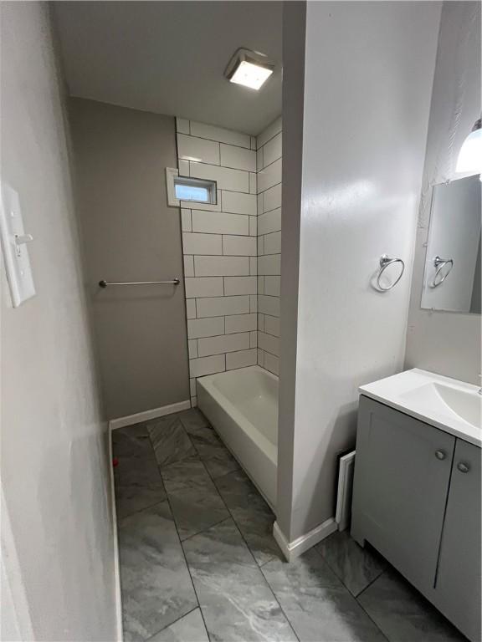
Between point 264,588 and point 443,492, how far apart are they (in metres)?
0.83

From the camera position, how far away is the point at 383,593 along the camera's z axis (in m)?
1.08

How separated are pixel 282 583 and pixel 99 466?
921 millimetres

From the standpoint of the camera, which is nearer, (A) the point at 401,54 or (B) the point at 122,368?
(A) the point at 401,54

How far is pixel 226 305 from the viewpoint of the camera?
245 cm

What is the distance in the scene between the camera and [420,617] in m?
1.00

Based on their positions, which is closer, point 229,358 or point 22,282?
point 22,282

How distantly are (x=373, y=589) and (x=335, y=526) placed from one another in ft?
0.86

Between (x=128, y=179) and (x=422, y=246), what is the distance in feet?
6.48

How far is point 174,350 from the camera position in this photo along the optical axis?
231cm

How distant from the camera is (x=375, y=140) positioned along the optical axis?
41.7 inches

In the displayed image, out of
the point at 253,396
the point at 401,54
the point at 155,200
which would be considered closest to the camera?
the point at 401,54

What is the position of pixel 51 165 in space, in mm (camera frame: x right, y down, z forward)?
(-491, -404, 678)

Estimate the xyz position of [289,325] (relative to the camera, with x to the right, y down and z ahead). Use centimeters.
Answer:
(19, 2, 104)

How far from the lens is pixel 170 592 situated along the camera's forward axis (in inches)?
43.1

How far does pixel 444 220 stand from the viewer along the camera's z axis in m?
1.22

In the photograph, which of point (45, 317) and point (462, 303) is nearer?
point (45, 317)

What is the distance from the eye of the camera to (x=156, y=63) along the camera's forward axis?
148cm

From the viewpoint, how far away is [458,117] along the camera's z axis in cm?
113

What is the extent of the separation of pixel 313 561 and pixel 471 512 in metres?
0.74

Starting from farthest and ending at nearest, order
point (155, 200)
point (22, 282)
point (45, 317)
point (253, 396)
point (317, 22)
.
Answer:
point (253, 396)
point (155, 200)
point (317, 22)
point (45, 317)
point (22, 282)

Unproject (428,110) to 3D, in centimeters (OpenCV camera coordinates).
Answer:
(87, -97, 121)

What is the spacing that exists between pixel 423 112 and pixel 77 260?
5.50 ft
